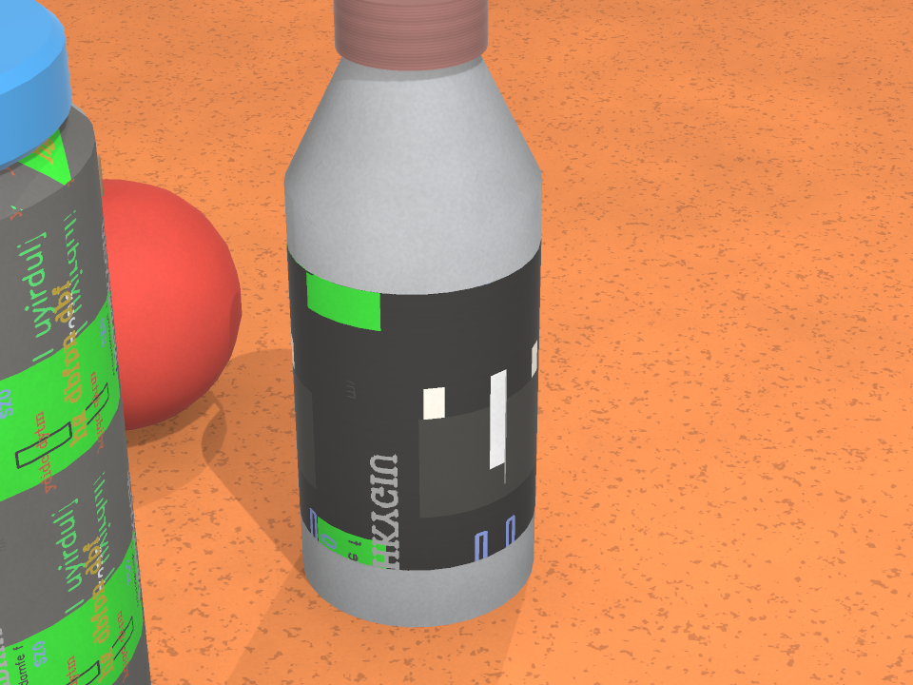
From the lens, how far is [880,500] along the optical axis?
444mm

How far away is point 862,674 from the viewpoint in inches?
15.26

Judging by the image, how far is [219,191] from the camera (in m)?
0.600

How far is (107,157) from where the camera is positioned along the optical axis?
625 mm

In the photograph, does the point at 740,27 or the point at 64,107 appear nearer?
the point at 64,107

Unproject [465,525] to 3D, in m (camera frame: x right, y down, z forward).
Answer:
(0.002, 0.038, 0.391)

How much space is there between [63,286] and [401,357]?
0.085 metres

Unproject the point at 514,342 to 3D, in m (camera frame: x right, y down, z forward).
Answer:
(0.012, 0.000, 0.379)

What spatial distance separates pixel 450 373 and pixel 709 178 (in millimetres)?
258

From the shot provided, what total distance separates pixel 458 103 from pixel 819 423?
0.163 metres

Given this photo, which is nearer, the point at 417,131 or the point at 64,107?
the point at 64,107

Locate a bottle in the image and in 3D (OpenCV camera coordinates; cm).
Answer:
(415, 321), at (-0.8, -0.4, 36.5)

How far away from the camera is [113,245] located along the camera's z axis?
1.441ft

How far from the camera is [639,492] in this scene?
0.447 metres

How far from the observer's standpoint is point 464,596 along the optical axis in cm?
40.0

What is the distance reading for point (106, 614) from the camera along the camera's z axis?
0.337m

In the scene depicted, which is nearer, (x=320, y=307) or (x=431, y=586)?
(x=320, y=307)

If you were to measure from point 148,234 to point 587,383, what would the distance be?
12.4cm
